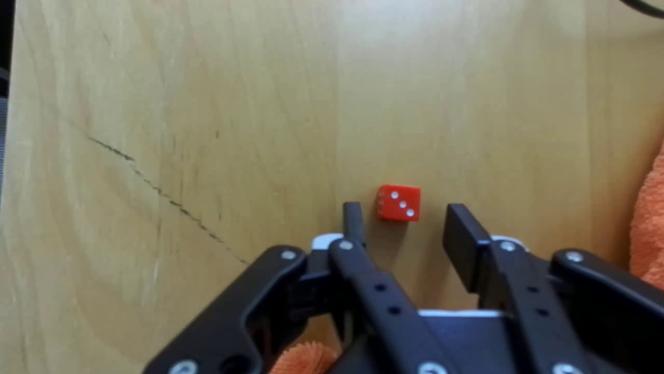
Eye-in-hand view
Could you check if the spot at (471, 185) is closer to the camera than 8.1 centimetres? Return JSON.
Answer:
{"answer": false}
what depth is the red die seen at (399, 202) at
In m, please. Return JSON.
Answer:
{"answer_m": 0.164}
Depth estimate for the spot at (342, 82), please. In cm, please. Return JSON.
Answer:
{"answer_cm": 17.9}
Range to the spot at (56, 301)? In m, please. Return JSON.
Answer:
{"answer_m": 0.164}
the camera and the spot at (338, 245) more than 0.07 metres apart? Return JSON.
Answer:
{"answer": true}
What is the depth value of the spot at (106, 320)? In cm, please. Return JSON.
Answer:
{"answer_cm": 16.5}
